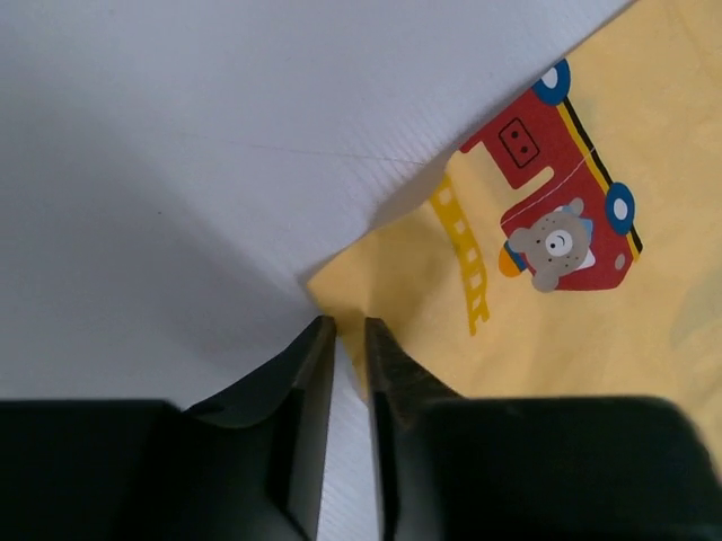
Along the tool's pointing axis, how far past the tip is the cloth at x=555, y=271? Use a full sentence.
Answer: The cloth lies ahead of the gripper tips, along the gripper axis, by 0.023 meters.
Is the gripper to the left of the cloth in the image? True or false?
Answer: true
